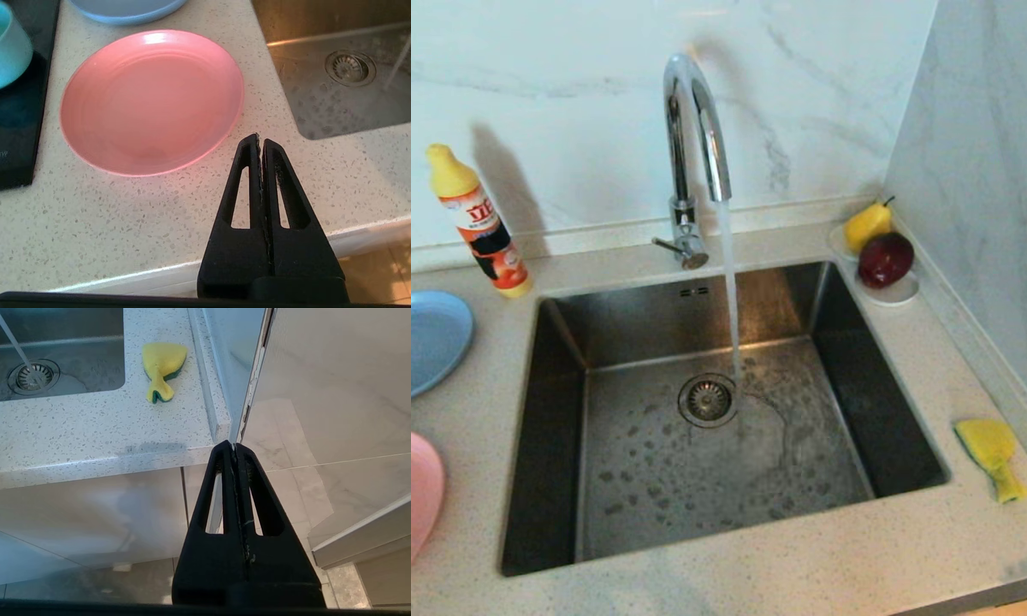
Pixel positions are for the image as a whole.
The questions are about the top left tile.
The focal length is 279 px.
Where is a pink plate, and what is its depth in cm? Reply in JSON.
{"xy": [150, 100], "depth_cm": 34.7}
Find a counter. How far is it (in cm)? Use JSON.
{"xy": [127, 223], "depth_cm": 27.4}
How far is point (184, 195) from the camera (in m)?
0.29
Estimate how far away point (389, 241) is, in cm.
33.6
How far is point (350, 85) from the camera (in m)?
0.59
